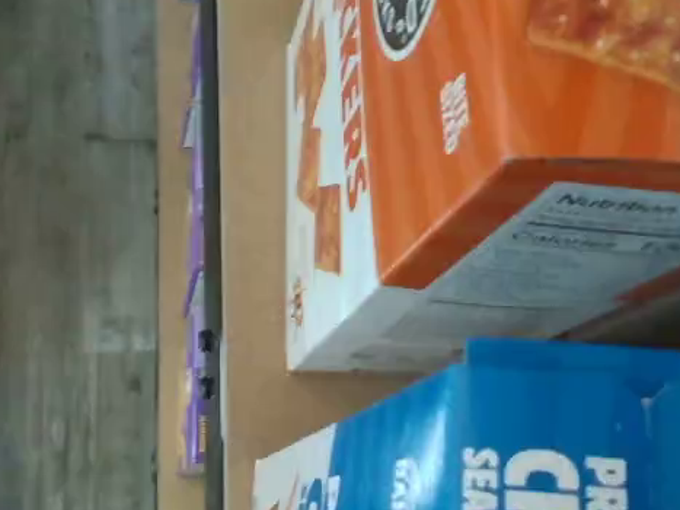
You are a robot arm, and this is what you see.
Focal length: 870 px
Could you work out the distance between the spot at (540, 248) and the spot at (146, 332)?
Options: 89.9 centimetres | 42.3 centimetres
89.9 centimetres
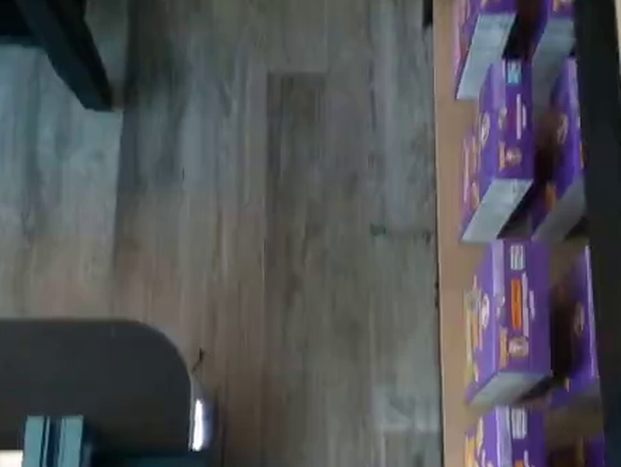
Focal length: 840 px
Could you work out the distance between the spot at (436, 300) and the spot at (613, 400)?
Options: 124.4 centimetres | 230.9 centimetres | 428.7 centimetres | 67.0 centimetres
67.0 centimetres
